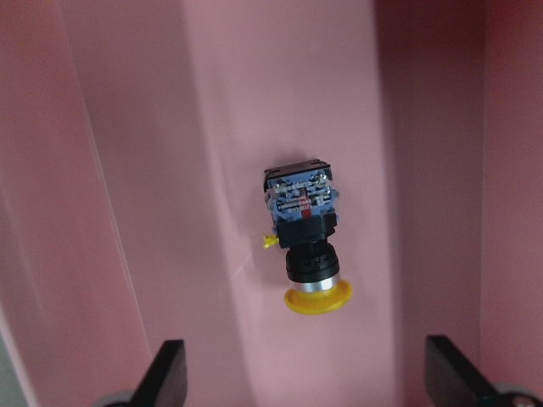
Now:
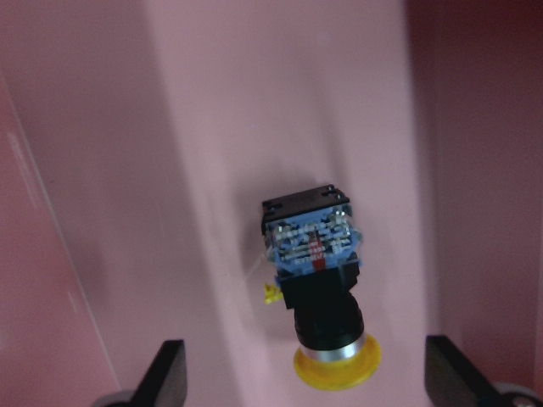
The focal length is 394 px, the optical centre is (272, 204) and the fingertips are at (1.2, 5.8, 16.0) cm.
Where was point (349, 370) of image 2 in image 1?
[327, 301]
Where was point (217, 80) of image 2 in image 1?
[234, 76]
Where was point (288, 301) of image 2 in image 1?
[282, 243]
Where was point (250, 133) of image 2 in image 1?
[258, 117]
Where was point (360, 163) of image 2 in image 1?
[340, 144]
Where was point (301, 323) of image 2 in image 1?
[291, 263]
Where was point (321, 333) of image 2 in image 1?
[306, 269]
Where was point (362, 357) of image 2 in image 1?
[337, 293]
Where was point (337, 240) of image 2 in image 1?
[320, 195]
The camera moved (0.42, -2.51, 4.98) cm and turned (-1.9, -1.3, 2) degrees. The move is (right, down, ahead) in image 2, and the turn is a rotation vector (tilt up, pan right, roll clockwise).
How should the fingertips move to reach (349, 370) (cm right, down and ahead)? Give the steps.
Match in image 1: (327, 301)
Lens distortion: small
Without the rotation = (327, 301) rotated by (1.9, 1.3, -2) degrees = (339, 285)
Shift in y = 285 - 370 = -85 px
Pixels from centre = 285 - 204 = 81 px
Depth = (focal length * move down - pixels from centre * move ahead) / shift = (394 * (-2.51) - 81 * 4.98) / (-85) = (-988.94 - 403.38) / (-85) = -1392.32 / (-85) = 16.4 cm
Right of the camera = (x - centre x) * depth / focal length = (349 - 272) * 16.4 / 394 = 3.2 cm
Down from the camera = (y - centre y) * depth / focal length = (370 - 204) * 16.4 / 394 = 6.9 cm
Offset = (right, down, depth) - fingertips = (3.2, 6.9, 16.4) - (1.2, 5.8, 16.0) = (2.0, 1.1, 0.4) cm
Between the fingers? maybe
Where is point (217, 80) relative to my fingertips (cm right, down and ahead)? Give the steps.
Match in image 1: (234, 76)
Lens distortion: small
Without the rotation = (234, 76) rotated by (1.9, 1.3, -2) degrees = (238, 63)
Shift in x = 238 - 217 = 21 px
Pixels from centre = 238 - 272 = -34 px
Depth = (focal length * move right - pixels from centre * move ahead) / shift = (394 * 0.42 - (-34) * 4.98) / 21 = (165.48 - (-169.32)) / 21 = 334.8 / 21 = 15.9 cm
Right of the camera = (x - centre x) * depth / focal length = (217 - 272) * 15.9 / 394 = -2.2 cm
Down from the camera = (y - centre y) * depth / focal length = (80 - 204) * 15.9 / 394 = -5.0 cm
Offset = (right, down, depth) - fingertips = (-2.2, -5.0, 15.9) - (1.2, 5.8, 16.0) = (-3.4, -10.8, -0.1) cm
Between the fingers? no
